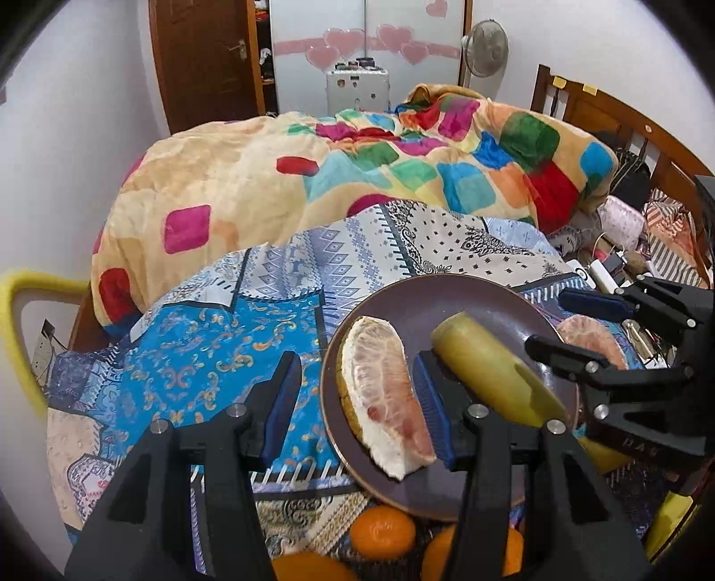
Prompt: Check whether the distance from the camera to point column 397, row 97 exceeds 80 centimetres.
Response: yes

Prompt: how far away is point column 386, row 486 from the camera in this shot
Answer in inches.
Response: 5.1 inches

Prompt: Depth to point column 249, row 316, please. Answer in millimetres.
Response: 316 millimetres

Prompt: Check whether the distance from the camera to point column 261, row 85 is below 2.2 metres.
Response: yes

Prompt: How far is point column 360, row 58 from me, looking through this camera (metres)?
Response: 1.237 metres

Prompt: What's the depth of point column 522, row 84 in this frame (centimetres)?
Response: 111.4 centimetres

